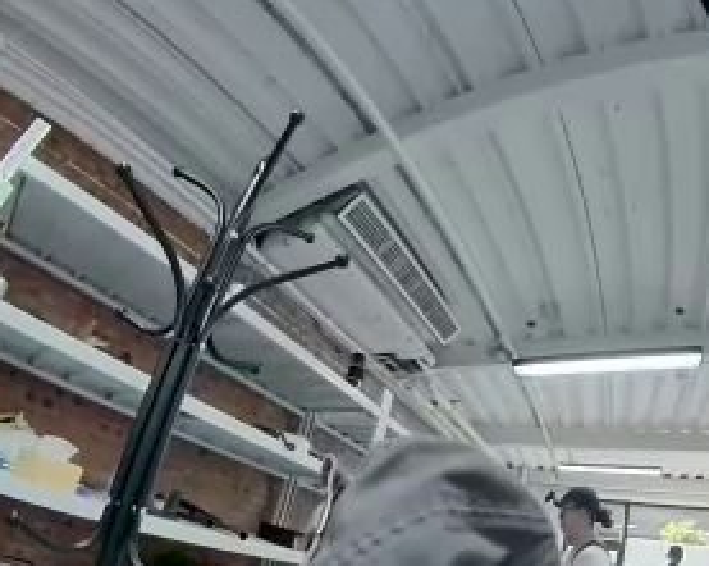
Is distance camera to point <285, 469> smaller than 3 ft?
No.
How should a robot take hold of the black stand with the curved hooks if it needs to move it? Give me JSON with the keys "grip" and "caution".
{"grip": "hold the upright central pole firmly", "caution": "keep the curved hooks from catching on the shelves"}
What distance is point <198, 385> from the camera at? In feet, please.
6.2 ft.
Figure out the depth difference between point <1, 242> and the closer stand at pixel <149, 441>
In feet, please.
2.8 ft.
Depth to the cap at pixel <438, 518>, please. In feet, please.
0.4 ft.
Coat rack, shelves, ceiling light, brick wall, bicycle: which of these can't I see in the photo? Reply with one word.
Bicycle
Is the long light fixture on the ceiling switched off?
No, it is glowing white.
